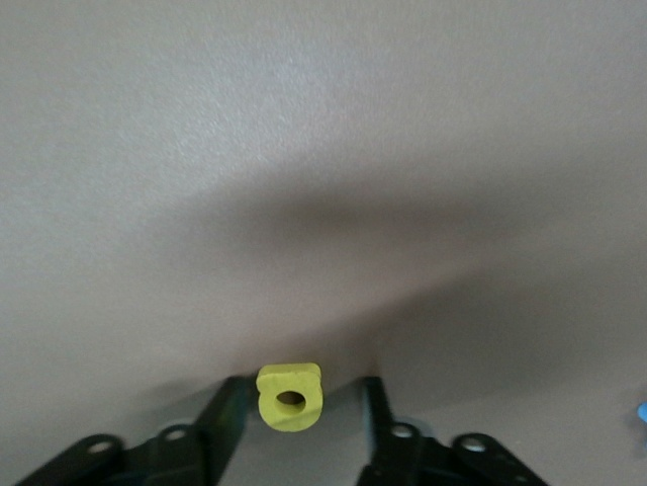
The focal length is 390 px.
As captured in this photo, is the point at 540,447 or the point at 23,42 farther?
the point at 540,447

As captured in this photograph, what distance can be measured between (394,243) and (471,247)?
2.8cm

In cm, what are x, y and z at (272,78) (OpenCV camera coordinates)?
(-1.8, -5.6, 13.0)

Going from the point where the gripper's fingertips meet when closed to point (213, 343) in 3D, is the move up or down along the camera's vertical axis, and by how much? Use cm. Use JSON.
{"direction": "up", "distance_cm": 2.6}

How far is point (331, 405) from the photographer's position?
0.154 metres

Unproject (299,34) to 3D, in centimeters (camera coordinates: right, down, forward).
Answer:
(-0.9, -6.9, 12.7)

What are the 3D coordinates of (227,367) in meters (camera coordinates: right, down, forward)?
(-0.038, 0.046, 0.150)

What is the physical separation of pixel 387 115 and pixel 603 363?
0.415 feet

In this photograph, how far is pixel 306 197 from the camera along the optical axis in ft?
0.451

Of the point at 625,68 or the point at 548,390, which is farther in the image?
the point at 548,390

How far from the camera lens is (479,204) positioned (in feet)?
0.454

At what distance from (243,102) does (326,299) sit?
7.4cm

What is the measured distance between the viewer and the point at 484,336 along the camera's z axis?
148mm

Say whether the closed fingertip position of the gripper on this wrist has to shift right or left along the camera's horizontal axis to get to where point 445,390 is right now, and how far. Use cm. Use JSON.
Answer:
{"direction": "right", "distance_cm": 5.7}

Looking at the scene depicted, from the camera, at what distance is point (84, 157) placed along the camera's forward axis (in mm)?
134

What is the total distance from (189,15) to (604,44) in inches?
5.36

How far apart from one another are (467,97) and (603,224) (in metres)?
0.068

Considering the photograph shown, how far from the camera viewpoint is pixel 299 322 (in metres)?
0.147

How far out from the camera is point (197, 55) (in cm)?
12.8

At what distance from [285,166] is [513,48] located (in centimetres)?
8.5

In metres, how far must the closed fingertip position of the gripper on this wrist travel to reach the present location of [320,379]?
0.020

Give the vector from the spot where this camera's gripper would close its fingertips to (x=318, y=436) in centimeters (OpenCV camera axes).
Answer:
(0.7, 1.4, -0.8)

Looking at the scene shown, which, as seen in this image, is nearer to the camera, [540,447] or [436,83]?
[436,83]

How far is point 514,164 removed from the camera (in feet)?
0.446

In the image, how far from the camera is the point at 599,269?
144 millimetres
